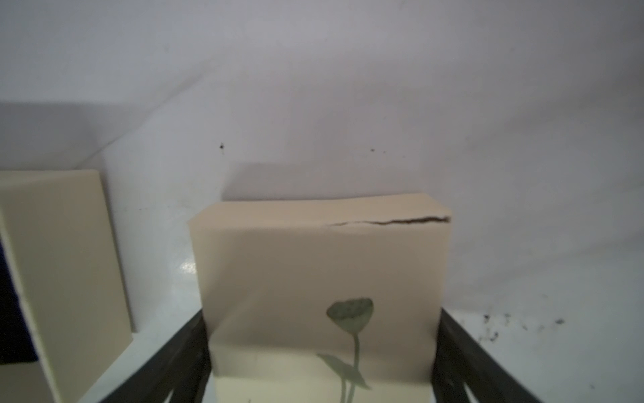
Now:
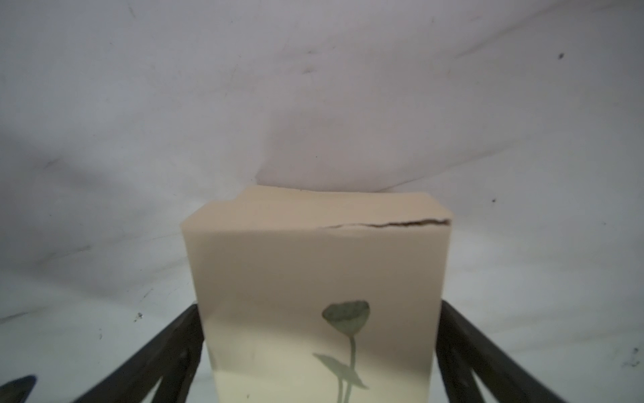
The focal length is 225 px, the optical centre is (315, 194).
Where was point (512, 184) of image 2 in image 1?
[235, 119]
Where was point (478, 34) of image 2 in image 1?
out of view
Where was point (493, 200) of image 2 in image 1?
[221, 147]
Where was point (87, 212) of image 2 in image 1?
out of view
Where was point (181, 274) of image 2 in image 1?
out of view
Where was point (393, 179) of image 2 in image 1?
[88, 143]
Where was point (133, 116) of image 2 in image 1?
out of view
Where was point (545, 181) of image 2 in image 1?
[276, 107]
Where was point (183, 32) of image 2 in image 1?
out of view
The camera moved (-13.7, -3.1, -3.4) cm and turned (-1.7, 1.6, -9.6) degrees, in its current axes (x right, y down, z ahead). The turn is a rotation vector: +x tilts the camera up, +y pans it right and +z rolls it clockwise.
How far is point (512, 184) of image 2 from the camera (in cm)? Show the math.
Match in image 1: (235, 119)
Lens distortion: small
With the camera's turn undone = (235, 119) rotated by (1.7, -1.6, 9.6) degrees = (241, 98)
Shift in x = 241 − 512 = -271 px
Pixels from centre = 241 − 315 = -74 px
Depth = (focal length × move right − pixels from centre × move ahead) ÷ shift = (225 × (-13.7) − (-74) × (-3.4)) ÷ (-271) = (-3082.5 − 251.6) ÷ (-271) = -3334.1 ÷ (-271) = 12.3 cm
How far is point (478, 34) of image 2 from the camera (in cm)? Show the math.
Match in image 1: out of view, so can't triangulate
Estimated depth ≈ 10.7 cm
